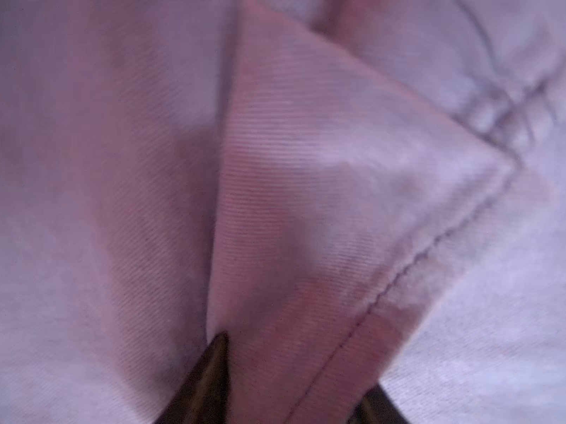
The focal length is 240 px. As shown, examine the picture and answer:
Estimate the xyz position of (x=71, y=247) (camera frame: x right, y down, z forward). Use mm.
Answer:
(-81, 13, 90)

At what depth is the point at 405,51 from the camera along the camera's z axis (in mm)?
73

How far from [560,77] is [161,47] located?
0.127 meters

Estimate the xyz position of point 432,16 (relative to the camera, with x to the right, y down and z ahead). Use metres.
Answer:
(0.045, -0.055, 0.072)

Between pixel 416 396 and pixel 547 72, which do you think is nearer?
pixel 547 72

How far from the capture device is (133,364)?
0.313ft

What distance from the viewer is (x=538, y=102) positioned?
2.93 inches

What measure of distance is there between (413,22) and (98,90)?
0.105m

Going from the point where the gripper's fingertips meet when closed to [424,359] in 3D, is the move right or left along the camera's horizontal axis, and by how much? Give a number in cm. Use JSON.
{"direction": "right", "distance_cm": 5.6}

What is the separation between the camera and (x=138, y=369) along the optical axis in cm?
9.5

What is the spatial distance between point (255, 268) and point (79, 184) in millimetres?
71

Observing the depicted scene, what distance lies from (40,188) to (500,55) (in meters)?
0.160

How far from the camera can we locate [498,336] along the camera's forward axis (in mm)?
92

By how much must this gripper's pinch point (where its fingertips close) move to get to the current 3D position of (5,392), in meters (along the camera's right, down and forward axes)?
(-0.115, 0.021, 0.003)

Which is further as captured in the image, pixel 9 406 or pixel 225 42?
pixel 9 406

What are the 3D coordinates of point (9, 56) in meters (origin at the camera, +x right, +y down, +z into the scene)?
(-0.093, -0.049, 0.079)

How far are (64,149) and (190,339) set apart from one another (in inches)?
3.16

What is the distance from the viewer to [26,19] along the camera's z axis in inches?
3.04

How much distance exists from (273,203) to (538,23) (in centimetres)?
9.6

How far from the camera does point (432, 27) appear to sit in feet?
0.237

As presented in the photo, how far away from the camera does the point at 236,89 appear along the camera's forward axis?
78 millimetres

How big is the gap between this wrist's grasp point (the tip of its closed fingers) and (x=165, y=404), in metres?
0.052

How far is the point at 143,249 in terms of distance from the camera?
87 millimetres

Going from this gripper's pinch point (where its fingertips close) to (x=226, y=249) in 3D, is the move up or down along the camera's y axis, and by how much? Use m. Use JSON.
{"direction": "up", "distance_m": 0.037}
